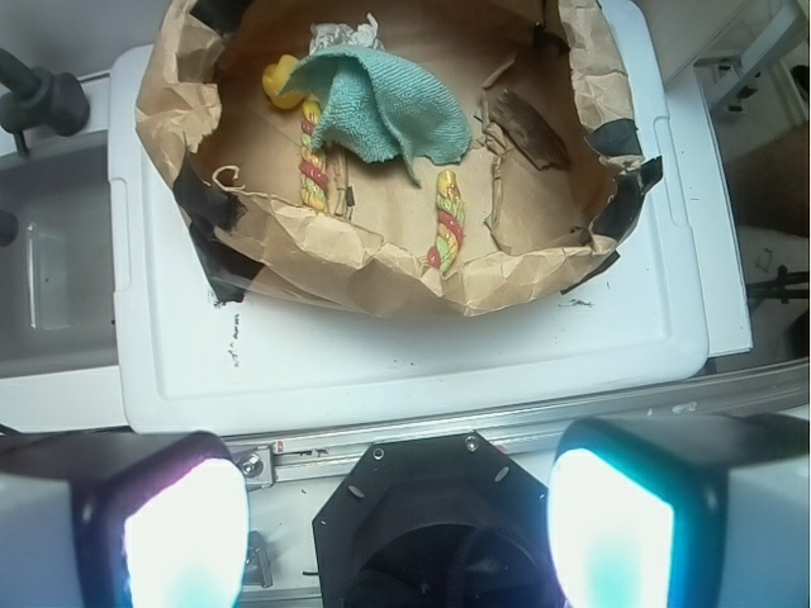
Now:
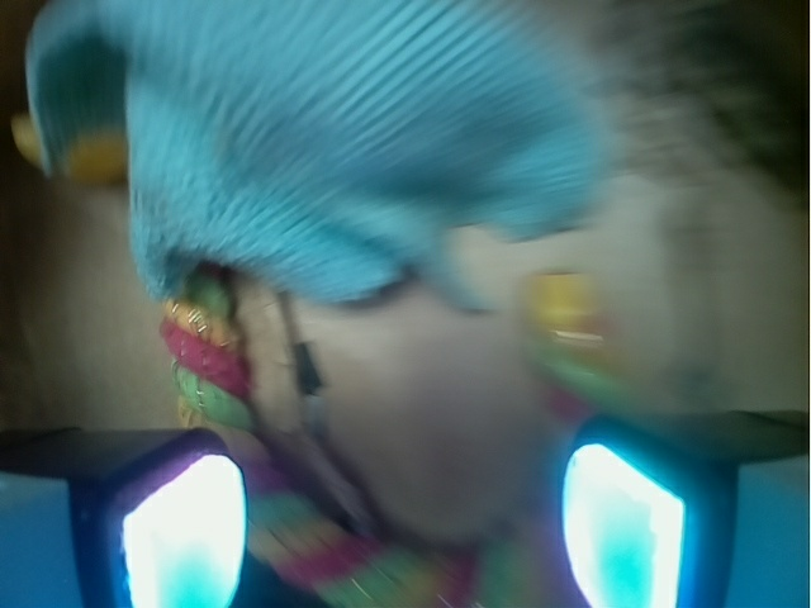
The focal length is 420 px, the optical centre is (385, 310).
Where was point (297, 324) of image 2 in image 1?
[348, 179]
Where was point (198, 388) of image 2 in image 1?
[313, 186]
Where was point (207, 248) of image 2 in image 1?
[345, 126]
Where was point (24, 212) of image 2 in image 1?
[231, 111]
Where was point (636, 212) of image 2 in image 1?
[482, 162]
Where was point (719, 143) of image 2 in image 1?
[514, 142]
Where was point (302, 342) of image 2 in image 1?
[349, 186]
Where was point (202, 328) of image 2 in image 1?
[319, 166]
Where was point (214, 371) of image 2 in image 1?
[320, 182]
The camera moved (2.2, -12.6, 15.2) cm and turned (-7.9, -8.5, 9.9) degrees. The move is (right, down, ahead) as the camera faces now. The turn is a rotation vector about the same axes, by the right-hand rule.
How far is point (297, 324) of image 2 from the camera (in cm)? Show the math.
Match in image 1: (348, 179)
Lens distortion: small
Without the rotation = (348, 179) rotated by (7.9, 8.5, -9.9) degrees = (382, 117)
Disparity in y = 117 - 324 = -207 px
Pixels from centre = 117 - 310 = -193 px
Depth = (focal length * move down - pixels from centre * move ahead) / disparity = (420 * (-12.6) - (-193) * 15.2) / (-207) = (-5292 - (-2933.6)) / (-207) = -2358.4 / (-207) = 11.4 cm
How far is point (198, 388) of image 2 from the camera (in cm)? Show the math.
Match in image 1: (313, 186)
Lens distortion: small
Without the rotation = (313, 186) rotated by (7.9, 8.5, -9.9) degrees = (348, 133)
Disparity in y = 133 - 388 = -255 px
Pixels from centre = 133 - 310 = -177 px
Depth = (focal length * move down - pixels from centre * move ahead) / disparity = (420 * (-12.6) - (-177) * 15.2) / (-255) = (-5292 - (-2690.4)) / (-255) = -2601.6 / (-255) = 10.2 cm
